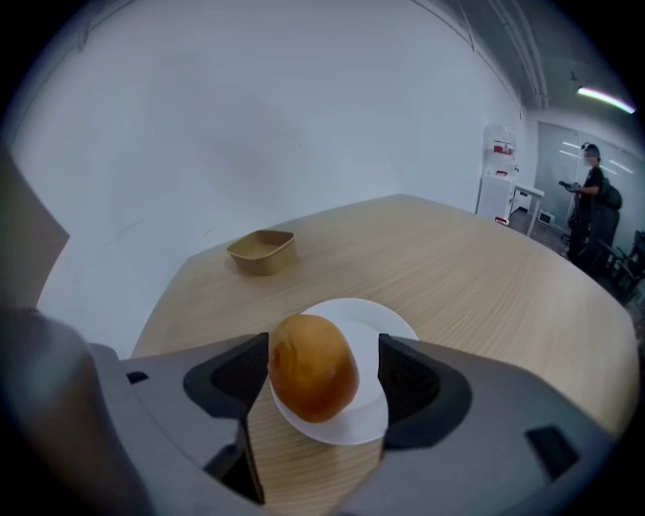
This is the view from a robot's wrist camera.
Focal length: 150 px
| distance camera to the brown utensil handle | brown utensil handle not visible |
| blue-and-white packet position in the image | not in this picture |
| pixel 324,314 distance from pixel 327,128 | 23.5 inches |
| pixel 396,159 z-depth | 23.2 inches |
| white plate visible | Y |
